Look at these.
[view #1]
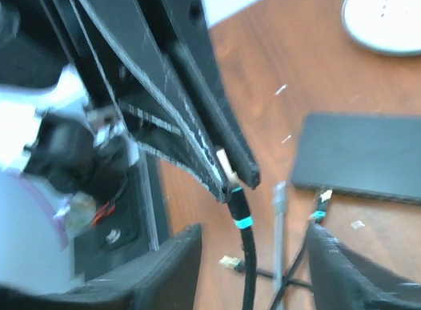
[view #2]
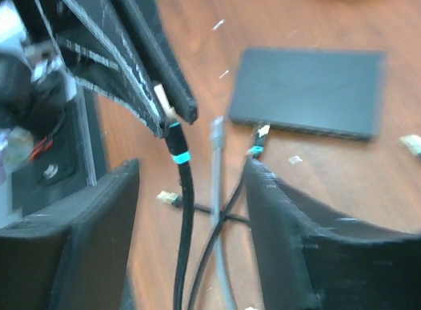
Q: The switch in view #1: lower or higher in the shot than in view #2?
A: lower
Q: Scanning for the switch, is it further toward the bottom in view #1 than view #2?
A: yes
